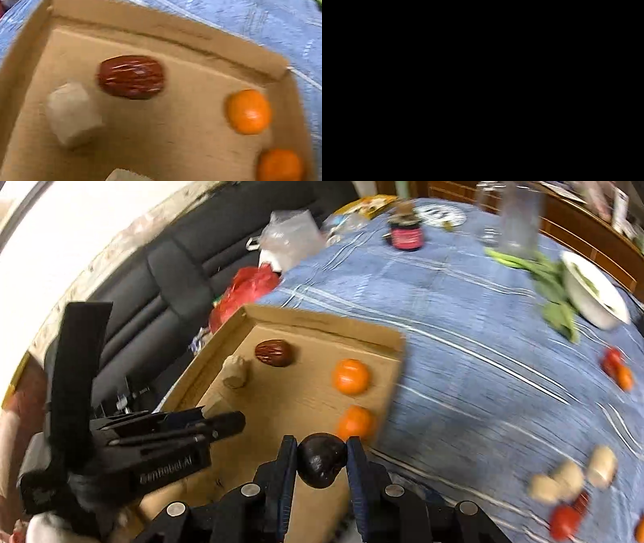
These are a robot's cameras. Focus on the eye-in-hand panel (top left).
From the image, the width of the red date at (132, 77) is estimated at 2.9 cm.
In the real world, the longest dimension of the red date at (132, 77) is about 4.4 cm.
